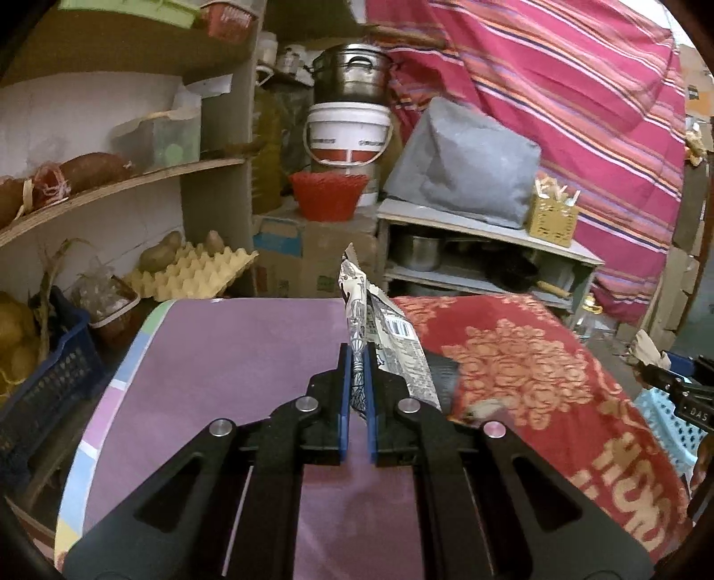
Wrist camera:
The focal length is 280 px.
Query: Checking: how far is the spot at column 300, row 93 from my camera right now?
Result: Somewhere near 87.8 centimeters.
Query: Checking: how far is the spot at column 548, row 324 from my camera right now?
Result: Somewhere near 40.8 centimeters.
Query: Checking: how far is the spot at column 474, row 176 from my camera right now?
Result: Somewhere near 74.3 centimeters.
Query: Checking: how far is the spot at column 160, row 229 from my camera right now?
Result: Somewhere near 64.8 centimeters.
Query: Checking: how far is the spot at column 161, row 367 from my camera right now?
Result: Somewhere near 27.0 centimeters.
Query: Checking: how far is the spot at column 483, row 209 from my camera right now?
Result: Somewhere near 78.1 centimeters.
